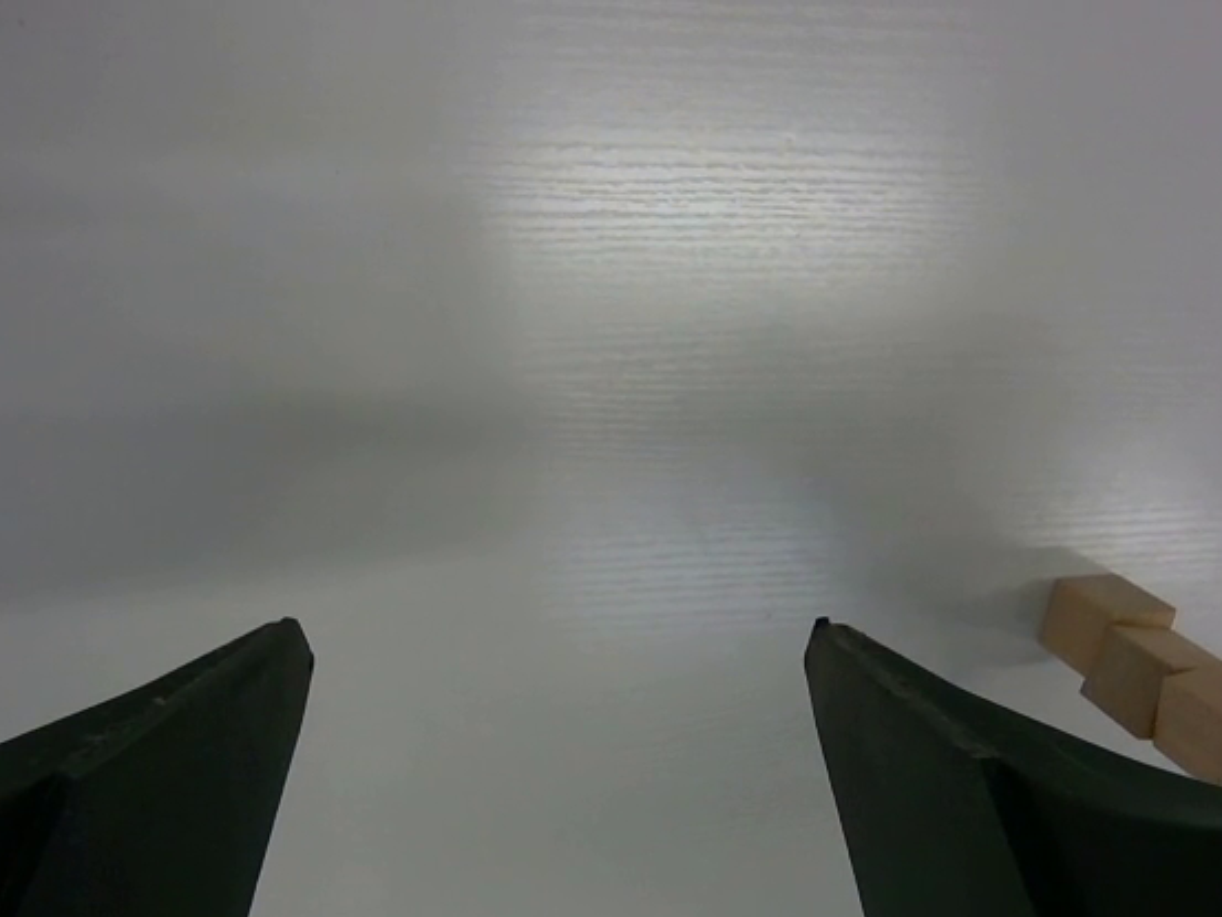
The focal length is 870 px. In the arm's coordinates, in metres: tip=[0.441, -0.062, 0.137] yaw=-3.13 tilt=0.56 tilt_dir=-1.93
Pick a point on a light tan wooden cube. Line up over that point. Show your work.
Light tan wooden cube: pixel (1218, 708)
Where the gripper would land: (475, 453)
Offset right in the image ~ 0.220 m
Offset up in the image ~ -0.078 m
Image right, in the arm's axes = (cos(yaw), sin(yaw)) = (cos(-3.13), sin(-3.13)) = (-1.000, -0.012)
Image up, in the arm's axes = (-sin(yaw), cos(yaw)) = (0.012, -1.000)
Move = offset right * image right + offset up * image up = 0.220 * (-1.000, -0.012) + (-0.078) * (0.012, -1.000) = (-0.221, 0.075) m
Target = tip + move = (0.441, -0.062) + (-0.221, 0.075) = (0.220, 0.013) m
Distance to move = sqrt((-0.221)**2 + 0.075**2) = 0.233 m
Lined up already (within 0.02 m)? 0.233 >= 0.02, so no
